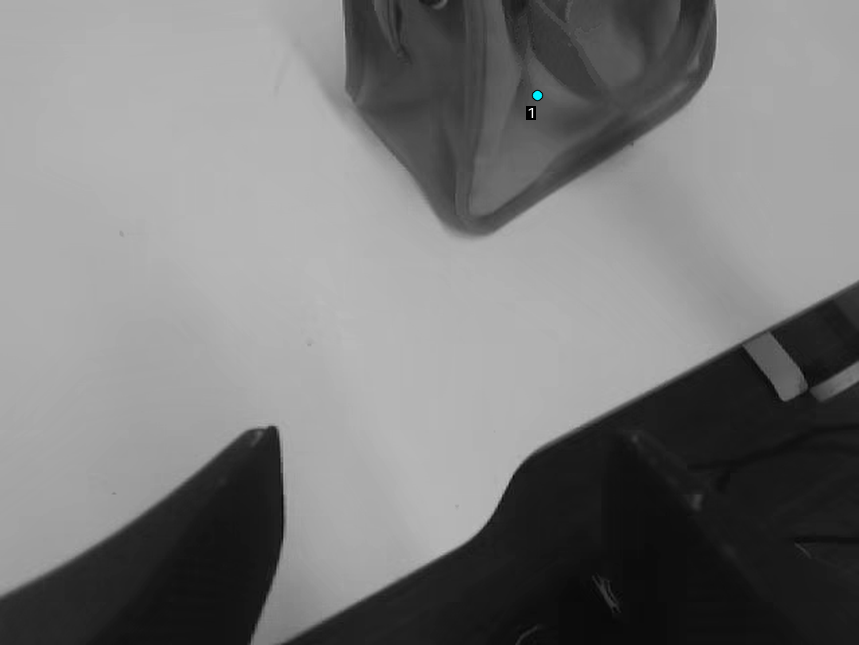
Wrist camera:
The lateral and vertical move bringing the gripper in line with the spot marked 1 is 0.05m to the right and 0.05m up.
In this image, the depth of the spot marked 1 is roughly 0.36m.
